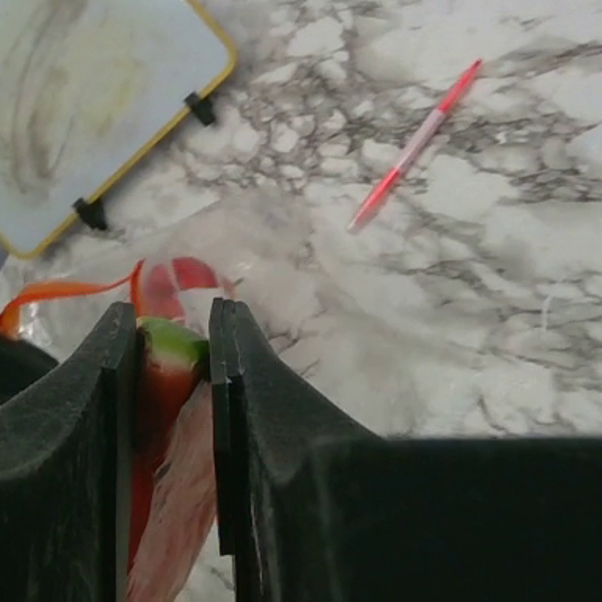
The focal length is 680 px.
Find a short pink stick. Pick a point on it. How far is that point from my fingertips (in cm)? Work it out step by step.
Where the fingertips would meet: pixel (179, 314), depth ≈ 14.9 cm
Short pink stick: pixel (416, 146), depth ≈ 45.8 cm
Ahead = object depth - fingertip depth = 45.8 - 14.9 = 30.9 cm
Right of the fingertips ≈ 14.5 cm
Down from the fingertips ≈ -7.5 cm
Distance = sqrt(ahead^2 + right^2 + down^2) = sqrt(30.9^2 + 14.5^2 + (-7.5)^2) = 34.9 cm
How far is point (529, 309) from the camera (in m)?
0.38
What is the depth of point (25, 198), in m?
0.66
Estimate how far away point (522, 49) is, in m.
0.45
